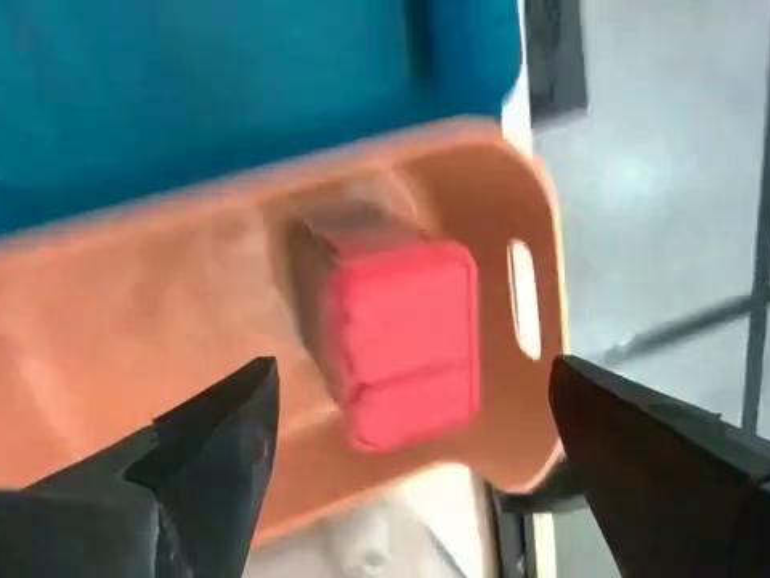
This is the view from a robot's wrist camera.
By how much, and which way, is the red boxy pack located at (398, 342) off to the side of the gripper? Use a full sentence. Seen from the wrist camera, the red boxy pack located at (398, 342) is offset from the fingertips by 0.3 cm left.
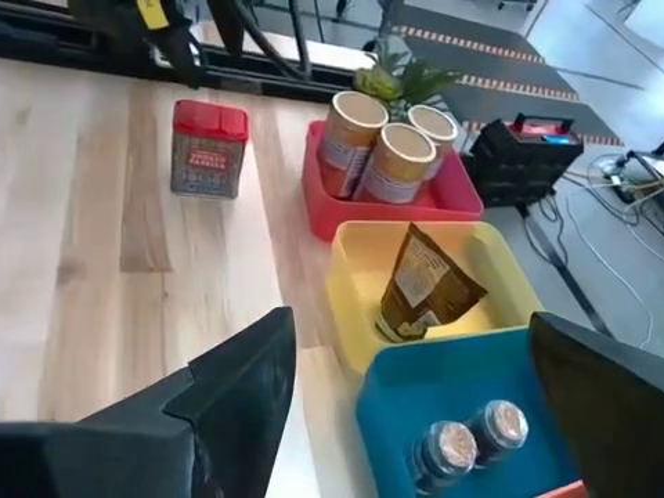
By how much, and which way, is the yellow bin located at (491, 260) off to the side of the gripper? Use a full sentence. Seen from the wrist camera, the yellow bin located at (491, 260) is offset from the fingertips by 11.8 cm right.
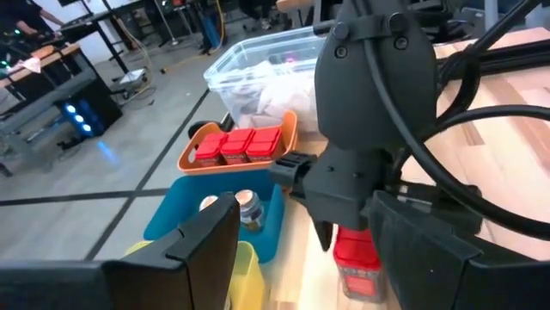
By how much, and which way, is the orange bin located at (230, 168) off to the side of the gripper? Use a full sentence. Seen from the wrist camera, the orange bin located at (230, 168) is offset from the fingertips by 8.8 cm left.
